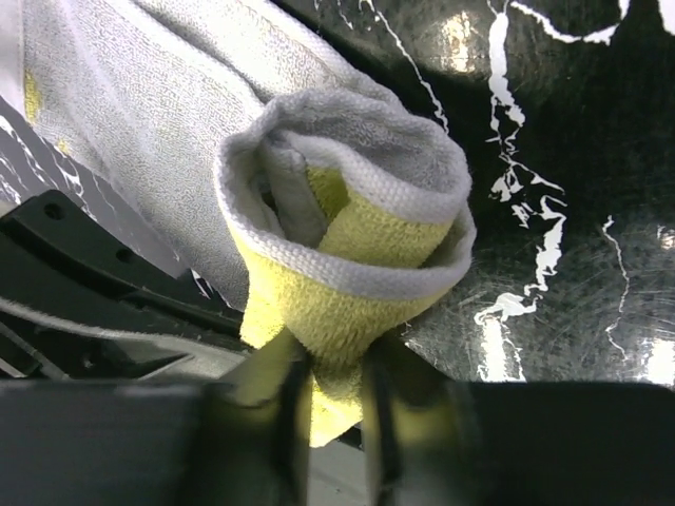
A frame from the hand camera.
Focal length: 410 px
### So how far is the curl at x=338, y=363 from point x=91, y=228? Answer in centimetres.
13 centimetres.

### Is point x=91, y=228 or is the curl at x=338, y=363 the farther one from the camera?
Point x=91, y=228.

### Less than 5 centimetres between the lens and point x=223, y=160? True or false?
False.

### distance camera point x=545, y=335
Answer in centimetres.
13 centimetres.

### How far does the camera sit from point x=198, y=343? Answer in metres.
0.16 metres.

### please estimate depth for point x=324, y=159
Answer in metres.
0.10 metres.

